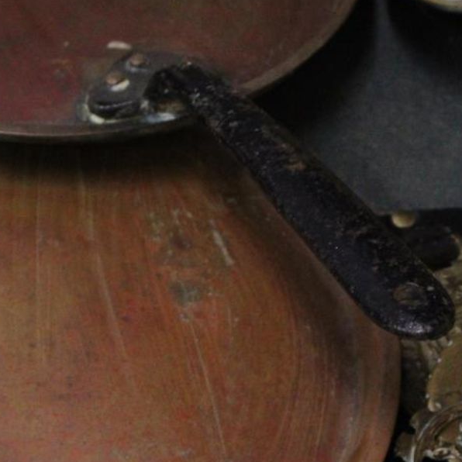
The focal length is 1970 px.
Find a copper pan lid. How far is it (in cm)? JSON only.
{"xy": [37, 342], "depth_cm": 69.9}
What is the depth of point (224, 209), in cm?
72.8
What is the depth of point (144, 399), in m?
0.686
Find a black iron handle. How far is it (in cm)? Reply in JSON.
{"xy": [318, 205], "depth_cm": 64.6}
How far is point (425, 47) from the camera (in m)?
0.810
